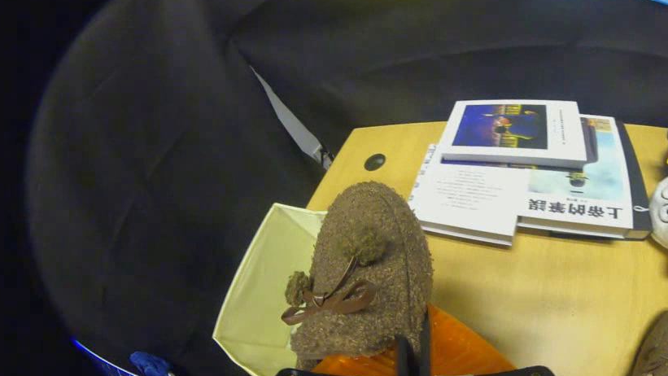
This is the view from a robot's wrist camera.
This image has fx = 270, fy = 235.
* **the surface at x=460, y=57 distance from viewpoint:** 480 millimetres.
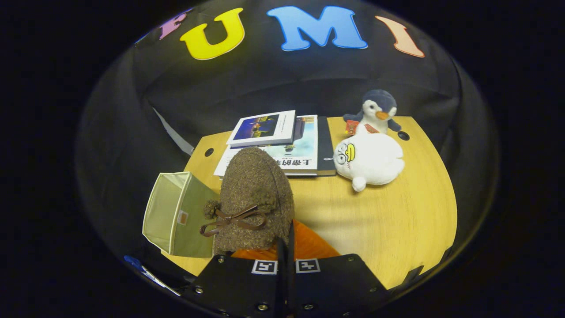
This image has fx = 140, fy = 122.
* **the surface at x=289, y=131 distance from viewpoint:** 436 millimetres.
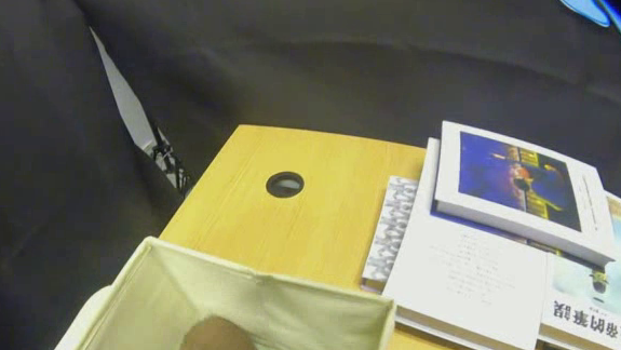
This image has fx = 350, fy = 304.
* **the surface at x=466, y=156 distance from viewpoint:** 401 millimetres.
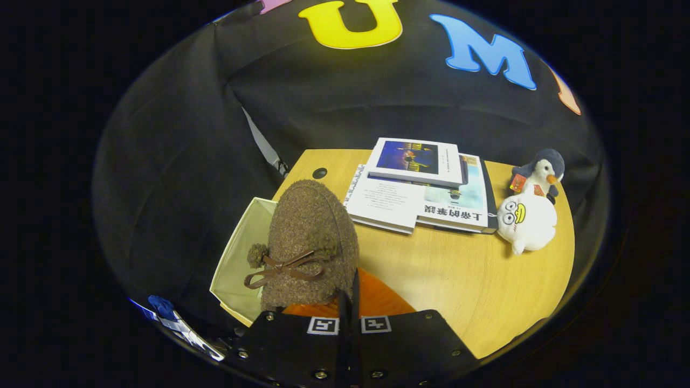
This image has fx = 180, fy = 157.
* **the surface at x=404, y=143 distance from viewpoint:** 477 millimetres.
